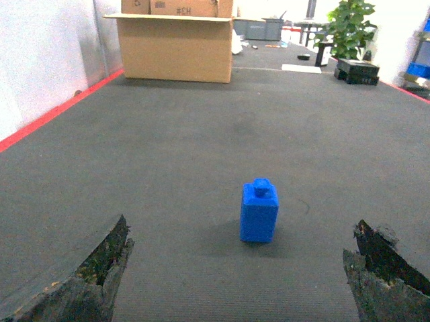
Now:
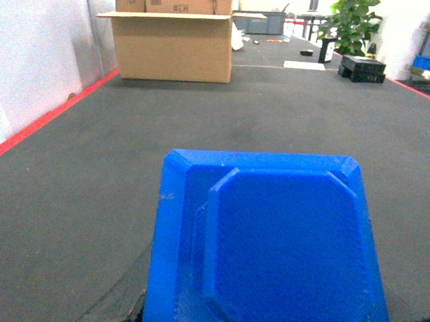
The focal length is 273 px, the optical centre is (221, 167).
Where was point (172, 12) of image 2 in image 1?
[175, 14]
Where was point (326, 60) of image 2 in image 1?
[322, 63]
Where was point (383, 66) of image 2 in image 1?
[377, 68]
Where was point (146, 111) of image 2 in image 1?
[150, 106]
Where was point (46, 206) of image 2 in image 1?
[61, 187]
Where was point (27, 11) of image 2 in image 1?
[39, 11]
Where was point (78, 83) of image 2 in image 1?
[84, 81]
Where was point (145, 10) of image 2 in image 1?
[149, 12]
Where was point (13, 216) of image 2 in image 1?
[30, 195]
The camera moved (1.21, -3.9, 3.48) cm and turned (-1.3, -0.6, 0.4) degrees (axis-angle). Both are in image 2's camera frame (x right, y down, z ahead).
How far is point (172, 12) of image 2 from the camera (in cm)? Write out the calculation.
Same point in image 1: (175, 14)
Lens distortion: small
Corrected for the turn = (175, 14) rotated by (1.3, 0.6, -0.4) degrees = (176, 6)
Parallax in y = 6 - 12 = -6 px, too small to triangulate
Estimated depth ~ 102.9 cm
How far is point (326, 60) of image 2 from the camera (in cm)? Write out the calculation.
Same point in image 1: (322, 63)
Lens distortion: small
Corrected for the turn = (322, 63) rotated by (1.3, 0.6, -0.4) degrees = (325, 55)
Parallax in y = 55 - 60 = -5 px, too small to triangulate
Estimated depth ~ 158.3 cm
